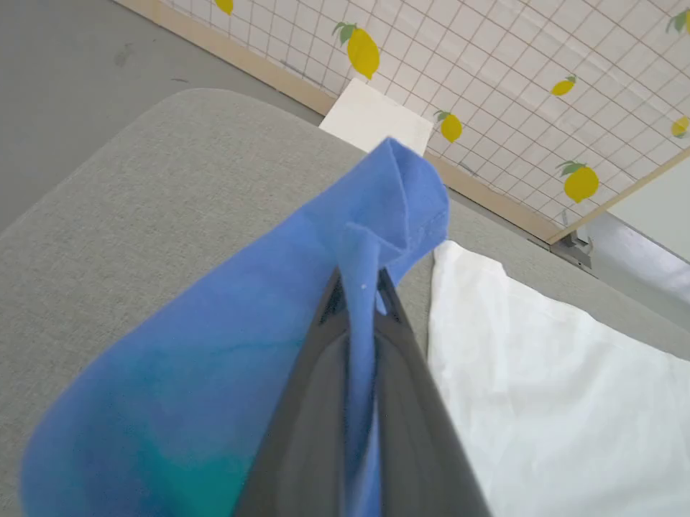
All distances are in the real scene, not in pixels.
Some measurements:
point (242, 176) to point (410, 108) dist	63.4 cm
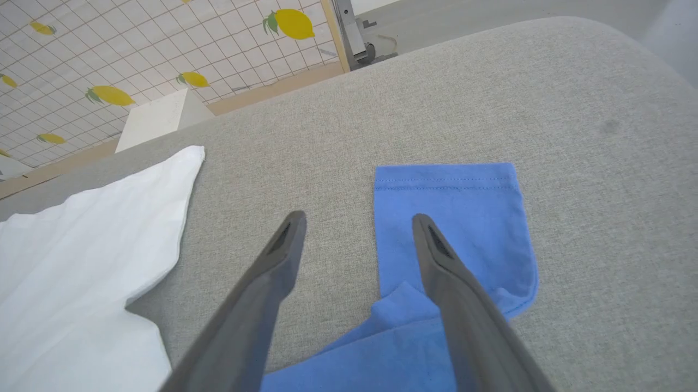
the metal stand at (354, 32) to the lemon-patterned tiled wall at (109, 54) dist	68.3 cm
